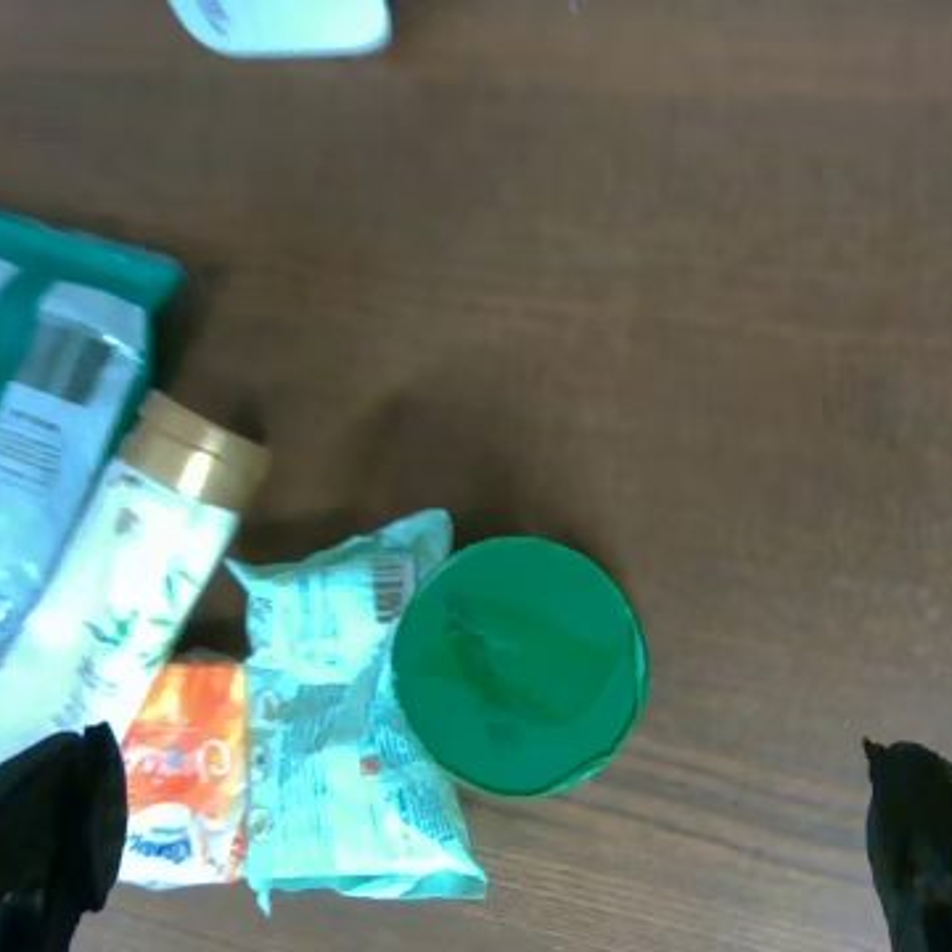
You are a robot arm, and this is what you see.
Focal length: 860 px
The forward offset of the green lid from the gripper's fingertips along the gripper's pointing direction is 4.3 in.
